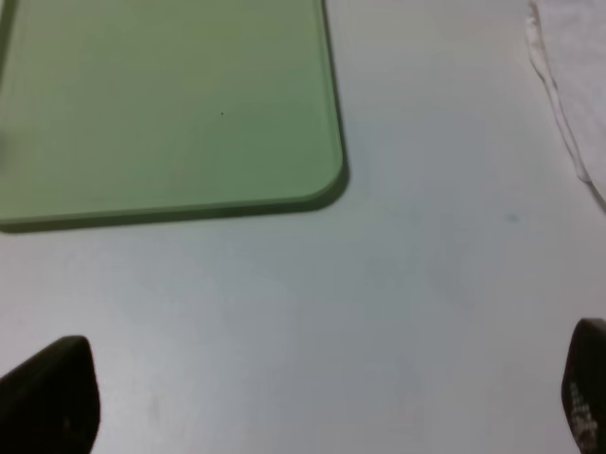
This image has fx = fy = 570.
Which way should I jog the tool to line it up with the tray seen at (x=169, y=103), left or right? I'd say left.
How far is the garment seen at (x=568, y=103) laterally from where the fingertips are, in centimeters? Estimate: 18.8 cm to the right.
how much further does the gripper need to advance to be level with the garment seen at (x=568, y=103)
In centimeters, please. 32.4 cm ahead.
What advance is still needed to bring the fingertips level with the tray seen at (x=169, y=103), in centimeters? 33.3 cm from the fingertips.
